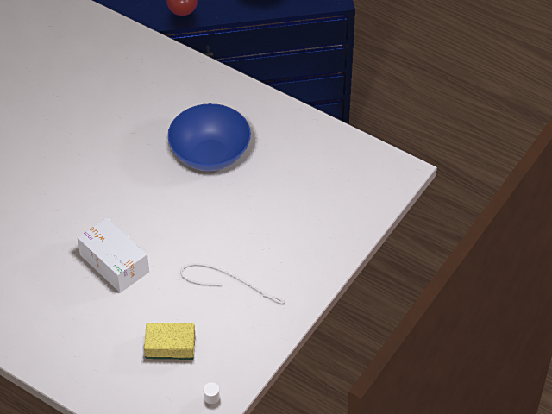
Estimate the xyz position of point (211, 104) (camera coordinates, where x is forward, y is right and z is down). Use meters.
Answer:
(3.040, -0.134, -0.213)

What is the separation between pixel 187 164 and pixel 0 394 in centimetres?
102.1

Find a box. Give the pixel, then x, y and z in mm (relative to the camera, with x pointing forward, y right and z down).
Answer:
[113, 254], at (2796, -312, 92)

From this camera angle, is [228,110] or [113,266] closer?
[113,266]

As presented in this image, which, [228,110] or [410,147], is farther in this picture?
[410,147]

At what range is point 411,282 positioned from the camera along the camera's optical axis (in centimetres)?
385.9

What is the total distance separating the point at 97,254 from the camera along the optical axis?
2.798 meters

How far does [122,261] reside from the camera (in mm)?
2786

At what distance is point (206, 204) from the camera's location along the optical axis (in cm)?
294.8

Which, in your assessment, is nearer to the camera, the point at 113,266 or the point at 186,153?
the point at 113,266

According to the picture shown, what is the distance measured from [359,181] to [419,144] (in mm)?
1209

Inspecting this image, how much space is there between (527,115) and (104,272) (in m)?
1.816

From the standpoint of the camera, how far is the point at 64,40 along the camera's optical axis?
3.244m

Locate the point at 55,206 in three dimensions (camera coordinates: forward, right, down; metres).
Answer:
(2.946, -0.446, -0.001)

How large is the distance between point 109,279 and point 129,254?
66 mm

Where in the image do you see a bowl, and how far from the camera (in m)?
(209, 136), 3.057 m

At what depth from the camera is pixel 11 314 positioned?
278.0cm

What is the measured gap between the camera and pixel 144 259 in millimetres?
2800

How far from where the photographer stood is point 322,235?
9.512ft
